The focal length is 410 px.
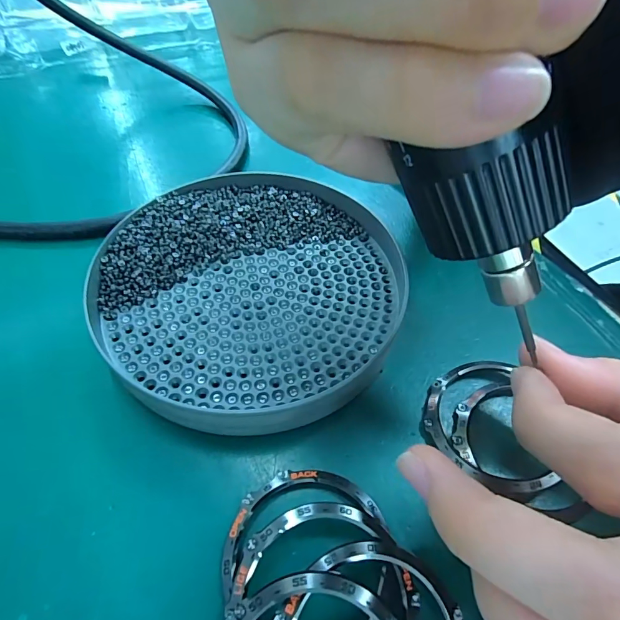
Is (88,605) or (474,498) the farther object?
(88,605)

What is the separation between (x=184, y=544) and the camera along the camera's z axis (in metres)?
0.119

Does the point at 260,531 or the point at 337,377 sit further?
the point at 337,377

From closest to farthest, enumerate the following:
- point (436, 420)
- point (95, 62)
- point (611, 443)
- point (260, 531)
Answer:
point (611, 443) → point (260, 531) → point (436, 420) → point (95, 62)

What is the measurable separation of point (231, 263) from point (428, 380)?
0.090 metres

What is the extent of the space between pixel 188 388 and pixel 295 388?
0.116 feet

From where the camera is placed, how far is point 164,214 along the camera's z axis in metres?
0.171

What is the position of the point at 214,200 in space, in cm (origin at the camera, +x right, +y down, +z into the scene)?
(-4.1, -4.7, 18.1)

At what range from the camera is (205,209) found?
17.7cm

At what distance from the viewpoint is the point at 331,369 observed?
0.140m

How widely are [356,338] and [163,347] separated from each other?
68 millimetres

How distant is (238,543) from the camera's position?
10.8 centimetres

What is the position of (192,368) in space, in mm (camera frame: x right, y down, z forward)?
(-40, 20, 139)

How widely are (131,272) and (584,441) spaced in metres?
0.152

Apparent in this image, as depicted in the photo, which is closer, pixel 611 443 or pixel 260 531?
pixel 611 443

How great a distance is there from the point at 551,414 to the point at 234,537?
0.089 metres

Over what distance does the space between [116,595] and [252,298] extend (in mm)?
101

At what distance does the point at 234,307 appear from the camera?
6.13 inches

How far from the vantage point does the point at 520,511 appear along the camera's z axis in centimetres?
7.6

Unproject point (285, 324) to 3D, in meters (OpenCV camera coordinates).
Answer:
(-0.009, 0.006, 0.151)

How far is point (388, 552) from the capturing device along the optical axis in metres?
0.102

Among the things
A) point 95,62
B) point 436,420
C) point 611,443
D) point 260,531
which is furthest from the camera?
point 95,62

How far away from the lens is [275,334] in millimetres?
148
